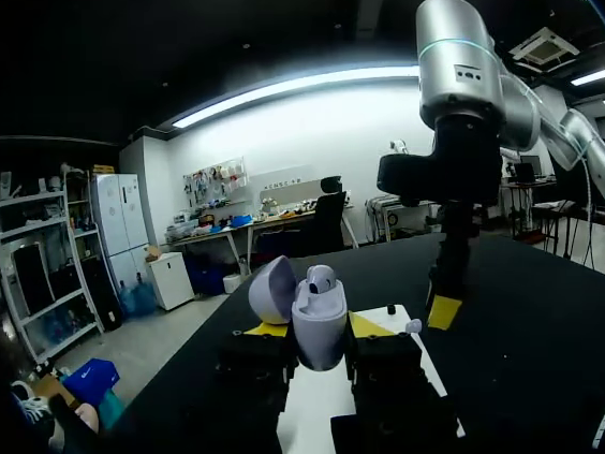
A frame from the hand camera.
### which one closer to camera, the white earbud at [321, 276] or the surface at [512, 182]? Reply in plain English. If something is missing from the image, reply none.
Going with the white earbud at [321, 276].

### Is the distance from the camera to the surface at [351, 242] smaller than the distance from the camera to the pale lilac earbud case? If something is missing from the image, reply none.
no

### Between the surface at [437, 346] and the surface at [321, 309], which is nearer the lens? Reply in plain English.
The surface at [321, 309].

